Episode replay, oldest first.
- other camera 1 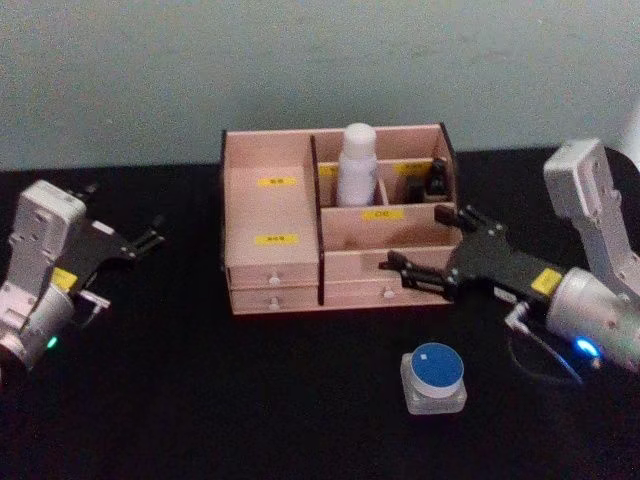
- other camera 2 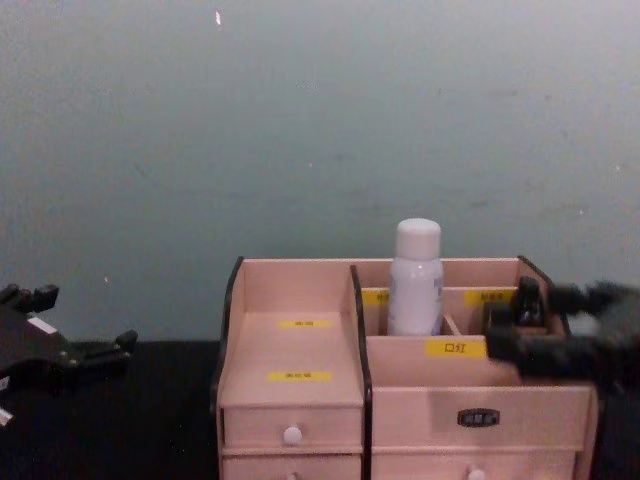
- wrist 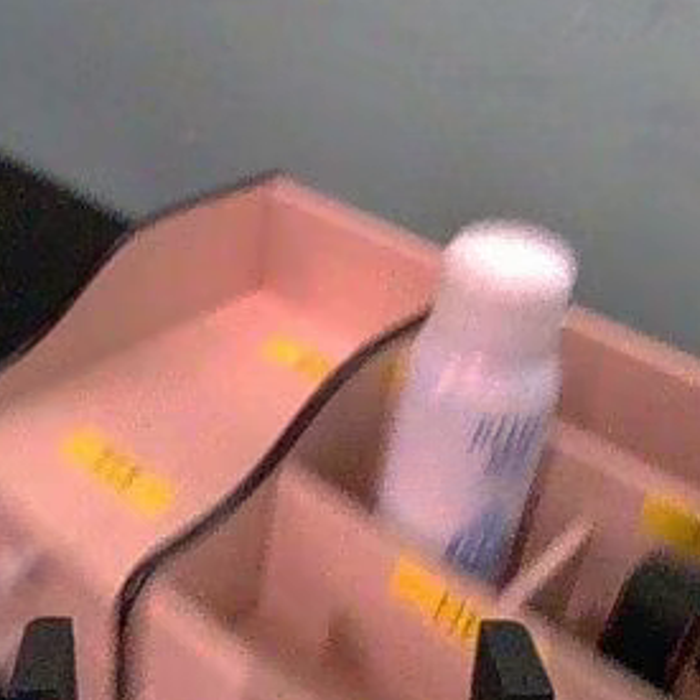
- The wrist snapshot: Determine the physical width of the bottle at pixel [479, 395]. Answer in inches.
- 1.7 in
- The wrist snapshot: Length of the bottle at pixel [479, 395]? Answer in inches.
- 3.9 in
